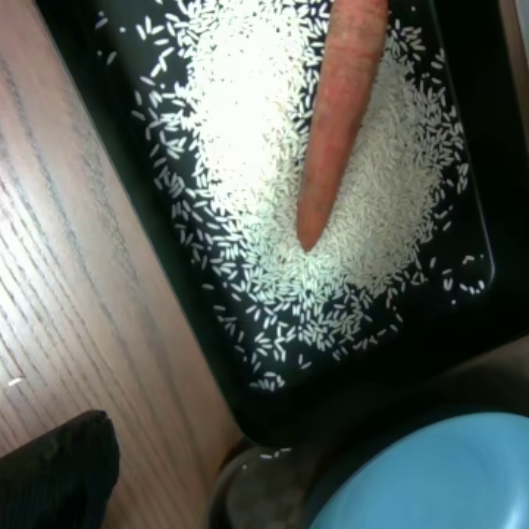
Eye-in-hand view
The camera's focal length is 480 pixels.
the carrot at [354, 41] forward distance from tips along the gripper's pointing direction: 167 millimetres
sideways and up-down TCP shift to the carrot: 10 millimetres right, 68 millimetres up
